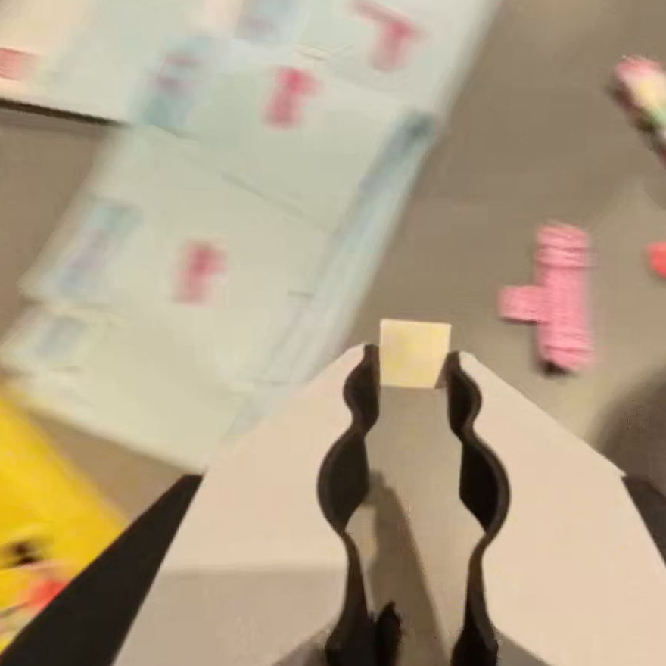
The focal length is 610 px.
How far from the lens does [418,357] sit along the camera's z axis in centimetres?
14.4

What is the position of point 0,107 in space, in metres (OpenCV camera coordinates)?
(-0.173, -0.114, 0.380)

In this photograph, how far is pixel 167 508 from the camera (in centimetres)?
9.0

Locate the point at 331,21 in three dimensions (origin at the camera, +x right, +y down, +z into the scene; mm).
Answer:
(3, -164, 366)

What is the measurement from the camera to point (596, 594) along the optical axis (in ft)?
0.223

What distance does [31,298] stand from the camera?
32.7cm

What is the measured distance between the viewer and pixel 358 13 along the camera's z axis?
0.366 metres

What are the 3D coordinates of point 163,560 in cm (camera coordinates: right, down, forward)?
(-2.2, 3.1, 8.1)

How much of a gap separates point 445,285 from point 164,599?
0.782 feet

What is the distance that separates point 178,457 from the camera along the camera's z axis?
282 millimetres

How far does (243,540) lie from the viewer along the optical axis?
83mm

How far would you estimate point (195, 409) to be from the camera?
0.290m

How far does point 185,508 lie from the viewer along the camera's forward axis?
9.0 cm
